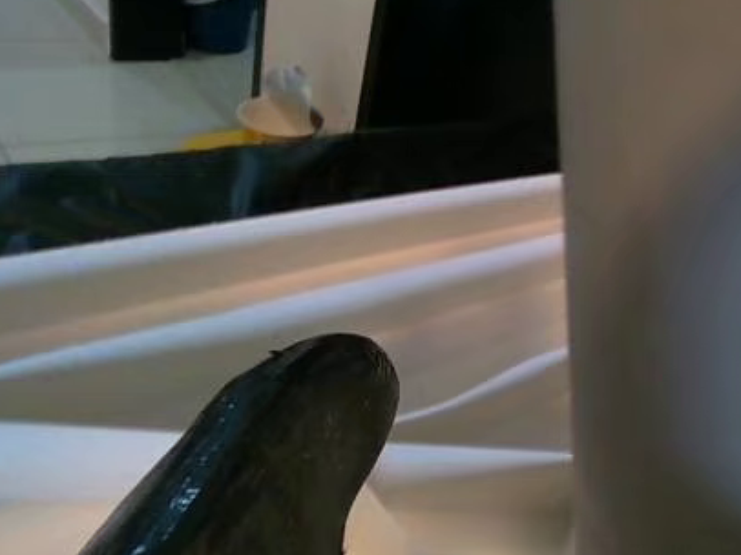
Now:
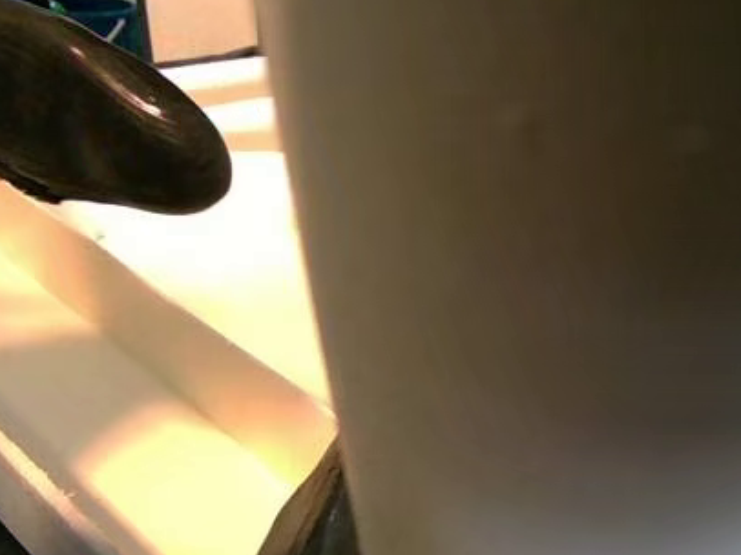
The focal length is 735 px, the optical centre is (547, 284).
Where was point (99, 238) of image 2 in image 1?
[88, 489]
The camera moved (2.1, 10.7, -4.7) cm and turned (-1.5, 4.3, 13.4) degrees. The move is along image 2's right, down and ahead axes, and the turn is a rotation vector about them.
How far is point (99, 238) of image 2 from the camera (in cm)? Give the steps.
Match in image 1: (88, 489)
Lens distortion: small
Without the rotation = (88, 489) rotated by (1.5, -4.3, -13.4) degrees = (74, 589)
Shift in y = 589 − 238 = 351 px
Pixels from centre = 589 − 284 = 305 px
Depth = (focal length × move down − pixels from centre × move ahead) / shift = (735 × 10.7 − 305 × (-4.7)) / 351 = (7864.5 − (-1433.5)) / 351 = 9298 / 351 = 26.5 cm
